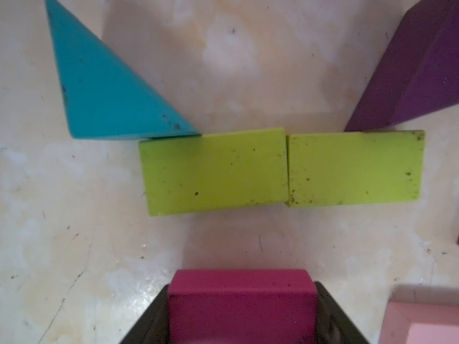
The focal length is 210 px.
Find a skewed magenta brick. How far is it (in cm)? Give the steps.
Location: (234, 310)
Opposite edges: (168, 310), (316, 310)
Span in pixels = 316 - 168 = 148 px
Actual span: about 5.9 cm
Distance = focal length * actual span / span in pixels = 210 * 5.9 / 148 = 8.4 cm
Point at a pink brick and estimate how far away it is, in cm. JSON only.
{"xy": [431, 336], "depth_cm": 10.5}
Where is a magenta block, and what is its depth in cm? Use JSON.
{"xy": [435, 68], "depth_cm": 7.3}
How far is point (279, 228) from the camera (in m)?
0.106
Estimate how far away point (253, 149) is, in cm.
8.6
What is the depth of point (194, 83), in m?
0.095
